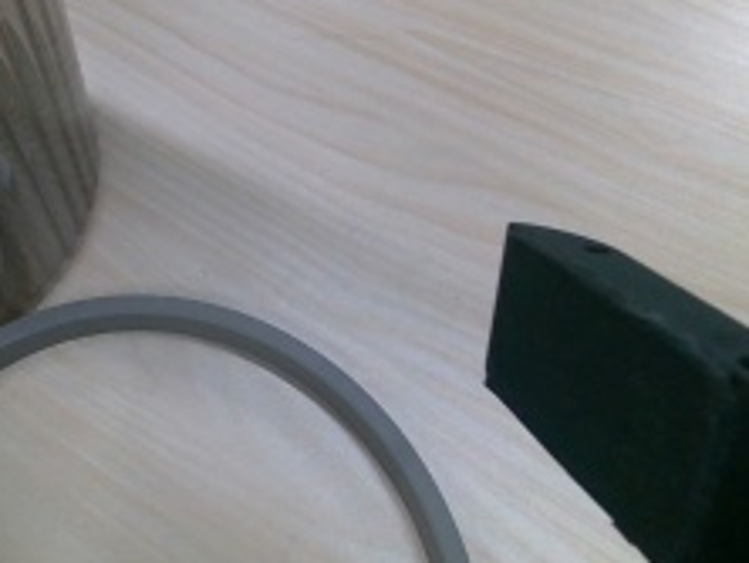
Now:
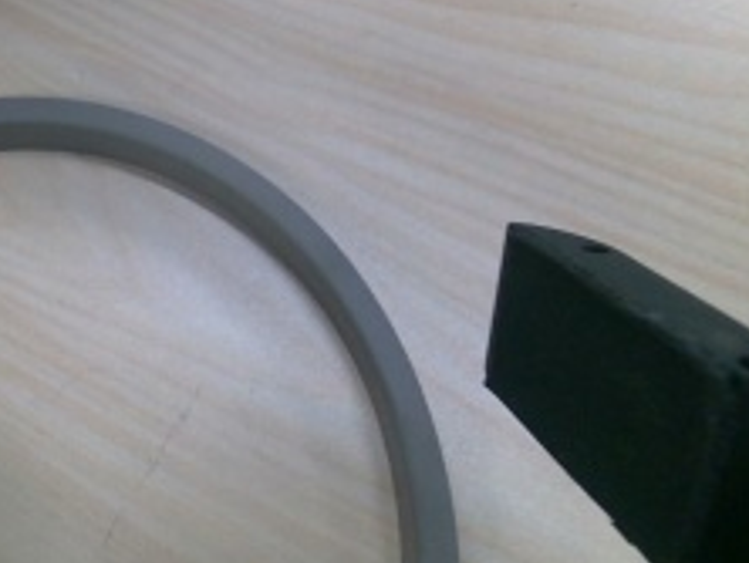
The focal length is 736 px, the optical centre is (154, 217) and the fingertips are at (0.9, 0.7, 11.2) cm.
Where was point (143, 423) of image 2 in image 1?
[254, 559]
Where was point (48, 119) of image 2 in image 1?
[181, 311]
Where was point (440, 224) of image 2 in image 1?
[481, 419]
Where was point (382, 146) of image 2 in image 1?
[438, 353]
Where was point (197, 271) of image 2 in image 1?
[295, 441]
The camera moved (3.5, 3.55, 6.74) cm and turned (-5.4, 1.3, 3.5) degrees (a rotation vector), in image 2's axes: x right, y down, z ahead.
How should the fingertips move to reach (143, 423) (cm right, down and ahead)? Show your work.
In image 1: (254, 559)
Lens distortion: small
Corrected for the turn = (254, 559) rotated by (5.4, -1.3, -3.5) degrees = (251, 471)
Parallax in x = 251 - 143 = 108 px
Pixels from centre = 251 - 154 = 97 px
Depth = (focal length * move right - pixels from centre * move ahead) / parallax = (736 * 3.5 - 97 * 6.74) / 108 = (2576 - 653.78) / 108 = 1922.22 / 108 = 17.8 cm
Right of the camera = (x - centre x) * depth / focal length = (143 - 154) * 17.8 / 736 = -0.3 cm
Down from the camera = (y - centre y) * depth / focal length = (423 - 217) * 17.8 / 736 = 5.0 cm
From the fingertips = (right, down, depth) - fingertips = (-0.3, 5.0, 17.8) - (0.9, 0.7, 11.2) = (-1.2, 4.3, 6.6) cm
Between the fingers? no
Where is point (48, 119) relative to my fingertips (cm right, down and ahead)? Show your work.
In image 1: (181, 311)
Lens distortion: small
Corrected for the turn = (181, 311) rotated by (5.4, -1.3, -3.5) degrees = (168, 240)
Parallax in y = 240 - 119 = 121 px
Pixels from centre = 240 - 217 = 23 px
Depth = (focal length * move down - pixels from centre * move ahead) / parallax = (736 * 3.55 - 23 * 6.74) / 121 = (2612.8 - 155.02) / 121 = 2457.78 / 121 = 20.3 cm
Right of the camera = (x - centre x) * depth / focal length = (48 - 154) * 20.3 / 736 = -2.9 cm
Down from the camera = (y - centre y) * depth / focal length = (119 - 217) * 20.3 / 736 = -2.7 cm
From the fingertips = (right, down, depth) - fingertips = (-2.9, -2.7, 20.3) - (0.9, 0.7, 11.2) = (-3.8, -3.4, 9.1) cm
Between the fingers? no
